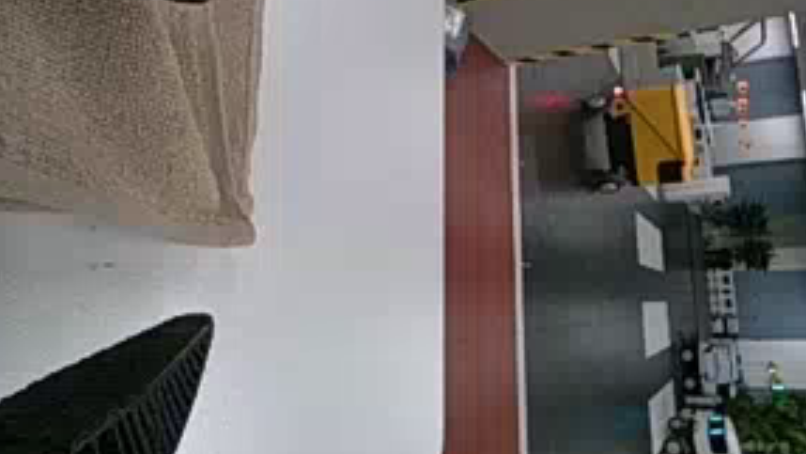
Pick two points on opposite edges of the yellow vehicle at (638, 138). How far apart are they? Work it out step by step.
Actual size ≈ 69.2 cm
Opposite edges: (634, 92), (643, 185)
Size in the image = √((643 - 634)² + (185 - 92)²) = 93 px
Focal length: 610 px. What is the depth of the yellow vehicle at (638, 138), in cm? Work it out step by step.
Depth = focal length × actual size / size in the image = 610 × 69.2 / 93 = 453.9 cm
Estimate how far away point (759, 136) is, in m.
13.614
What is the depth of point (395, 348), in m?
0.384
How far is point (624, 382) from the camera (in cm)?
507.0
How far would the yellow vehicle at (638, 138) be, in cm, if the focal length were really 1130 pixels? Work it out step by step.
Depth = focal length × actual size / size in the image = 1130 × 69.2 / 93 = 840.8 cm
